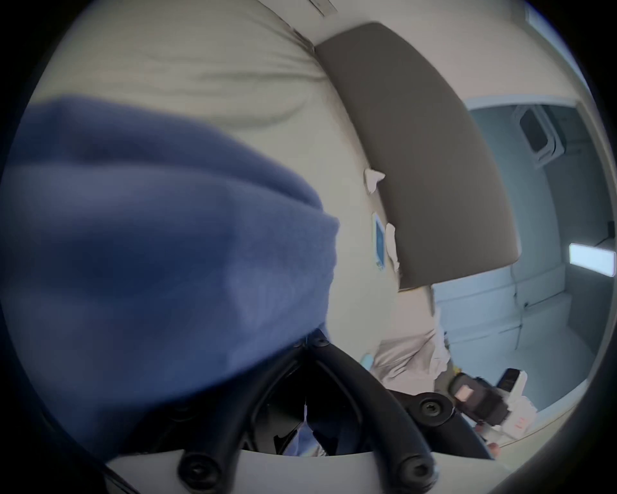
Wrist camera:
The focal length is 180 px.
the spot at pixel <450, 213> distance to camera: 479 millimeters
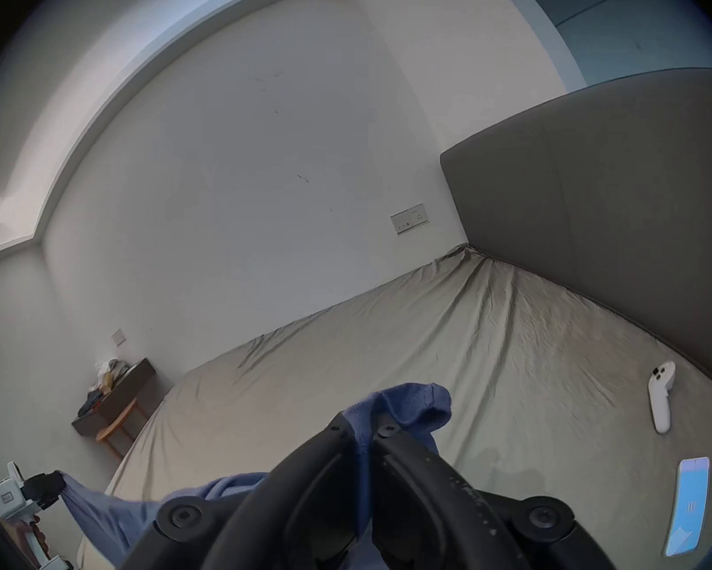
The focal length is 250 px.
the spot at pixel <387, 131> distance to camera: 1065 millimeters
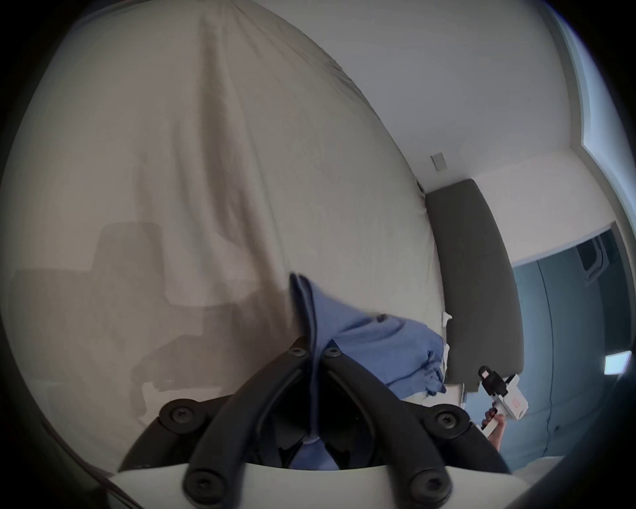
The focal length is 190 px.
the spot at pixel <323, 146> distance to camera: 294 millimeters
